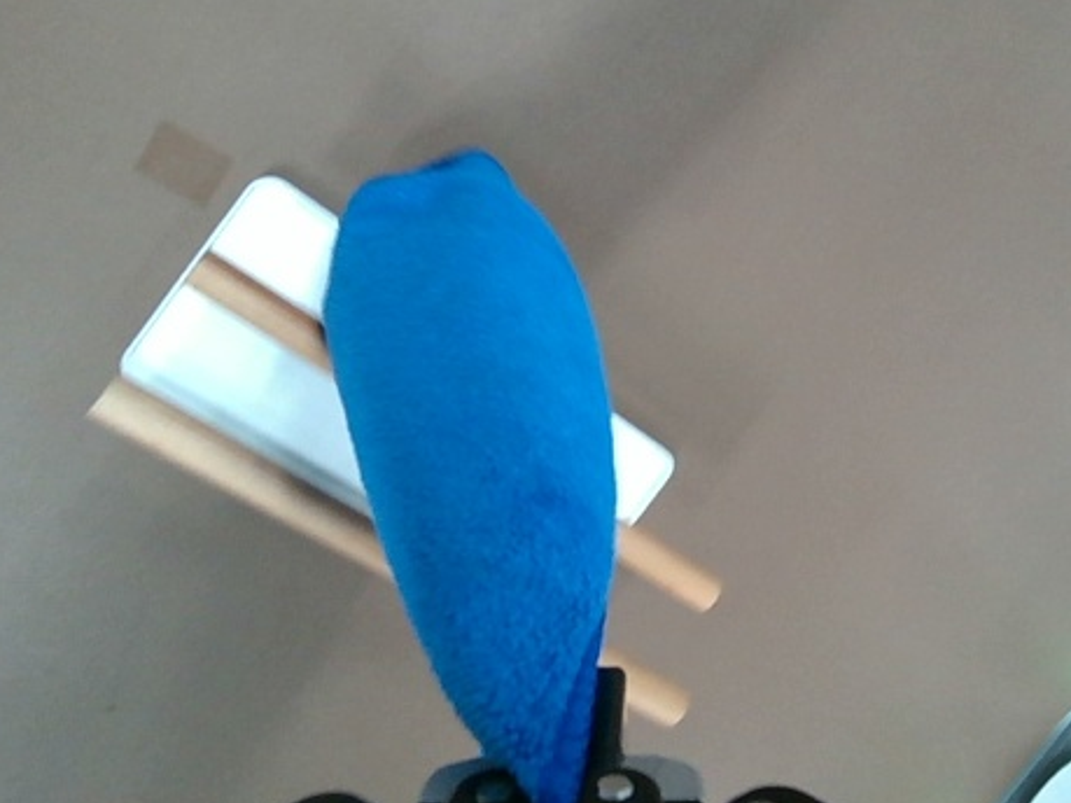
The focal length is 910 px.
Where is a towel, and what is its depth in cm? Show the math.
Pixel: (465, 344)
Opposite edges: (382, 535), (612, 474)
Size in the image = sqrt((612 - 382)**2 + (535 - 474)**2) = 238 px
Physical size ~ 4.0 cm
Depth = focal length * physical size / size in the image = 910 * 4.0 / 238 = 15.3 cm
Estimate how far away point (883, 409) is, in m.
0.507
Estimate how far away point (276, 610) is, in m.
0.426
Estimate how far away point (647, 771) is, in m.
0.128
